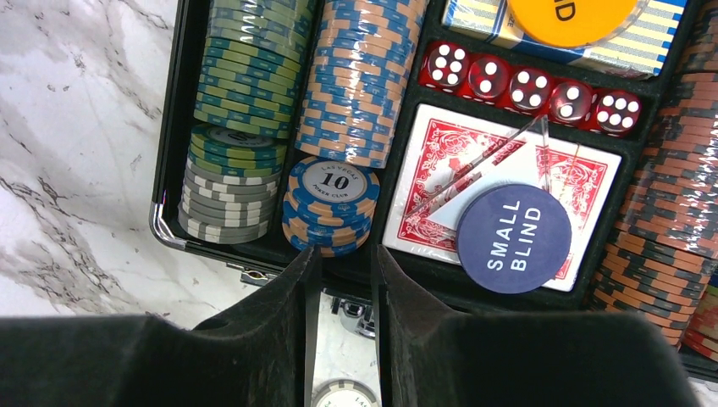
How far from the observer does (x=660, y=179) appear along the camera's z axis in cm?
14.6

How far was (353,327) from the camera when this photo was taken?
198mm

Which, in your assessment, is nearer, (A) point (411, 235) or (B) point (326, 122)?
(B) point (326, 122)

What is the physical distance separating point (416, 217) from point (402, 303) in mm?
81

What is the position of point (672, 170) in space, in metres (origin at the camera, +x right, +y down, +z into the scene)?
(0.123, -0.014, 0.144)

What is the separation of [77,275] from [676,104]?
0.993ft

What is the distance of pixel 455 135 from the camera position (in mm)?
157

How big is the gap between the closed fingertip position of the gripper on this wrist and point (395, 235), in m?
0.028

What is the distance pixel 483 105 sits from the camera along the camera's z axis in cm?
15.8

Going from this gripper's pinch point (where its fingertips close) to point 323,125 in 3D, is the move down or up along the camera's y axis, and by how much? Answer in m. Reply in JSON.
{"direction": "up", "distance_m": 0.049}

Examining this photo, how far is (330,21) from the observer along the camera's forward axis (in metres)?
0.135

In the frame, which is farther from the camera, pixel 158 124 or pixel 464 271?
pixel 158 124

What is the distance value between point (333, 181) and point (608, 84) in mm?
123

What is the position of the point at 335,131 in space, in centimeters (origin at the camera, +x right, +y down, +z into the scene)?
(-0.9, -2.8, 13.8)

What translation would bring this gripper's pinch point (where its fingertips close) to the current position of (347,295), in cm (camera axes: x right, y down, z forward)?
(-0.1, 1.9, 0.8)

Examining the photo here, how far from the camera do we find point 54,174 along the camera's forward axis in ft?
0.638

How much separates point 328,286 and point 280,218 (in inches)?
1.44

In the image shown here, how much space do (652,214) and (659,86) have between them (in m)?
0.053

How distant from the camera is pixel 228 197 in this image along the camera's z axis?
145 millimetres

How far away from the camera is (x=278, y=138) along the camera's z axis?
155 mm

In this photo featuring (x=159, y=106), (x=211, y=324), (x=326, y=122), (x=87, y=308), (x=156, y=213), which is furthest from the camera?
(x=87, y=308)

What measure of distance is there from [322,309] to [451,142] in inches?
4.47

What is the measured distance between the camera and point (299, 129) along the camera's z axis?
14.8cm

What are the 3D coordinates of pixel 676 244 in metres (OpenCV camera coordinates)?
(0.124, 0.015, 0.142)

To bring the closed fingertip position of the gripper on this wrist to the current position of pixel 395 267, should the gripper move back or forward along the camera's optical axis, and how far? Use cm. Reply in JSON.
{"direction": "back", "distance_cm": 3.6}

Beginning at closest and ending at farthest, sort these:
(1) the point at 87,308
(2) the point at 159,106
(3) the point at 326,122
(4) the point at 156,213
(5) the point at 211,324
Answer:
(5) the point at 211,324 < (3) the point at 326,122 < (4) the point at 156,213 < (2) the point at 159,106 < (1) the point at 87,308

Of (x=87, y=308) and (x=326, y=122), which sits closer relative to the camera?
(x=326, y=122)
